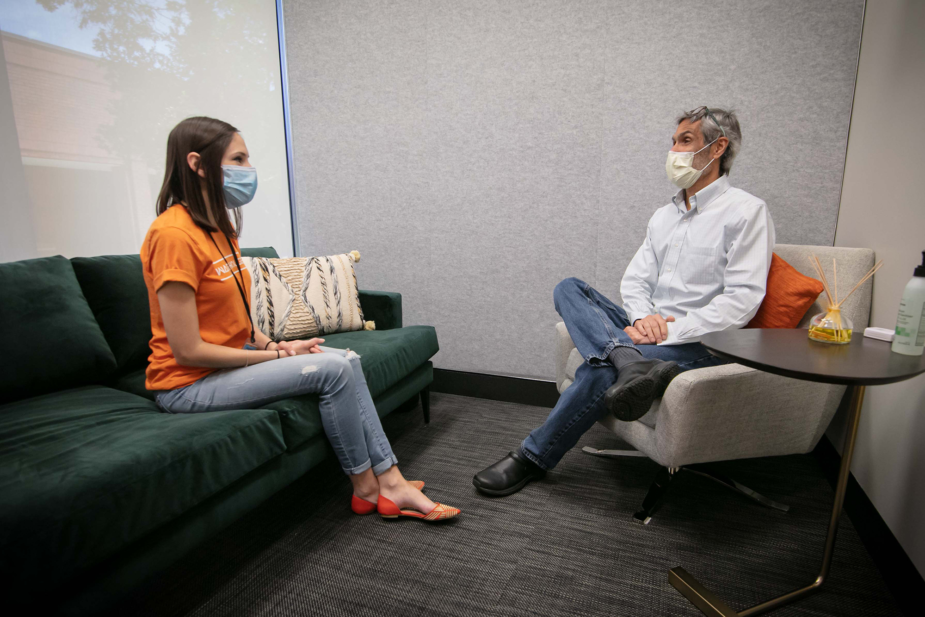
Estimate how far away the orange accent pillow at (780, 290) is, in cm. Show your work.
Opposite edges: (776, 253), (747, 327)
Actual size: about 25.3 cm
Size in pixels = sqrt((776 - 747)^2 + (327 - 253)^2) = 79 px
Focal length: about 480 px
Depth = focal length * actual size / size in pixels = 480 * 25.3 / 79 = 153.7 cm
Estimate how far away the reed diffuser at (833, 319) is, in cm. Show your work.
Opposite edges: (833, 259), (833, 343)
Actual size: about 20.4 cm
Size in pixels = 343 - 259 = 84 px
Depth = focal length * actual size / size in pixels = 480 * 20.4 / 84 = 116.6 cm
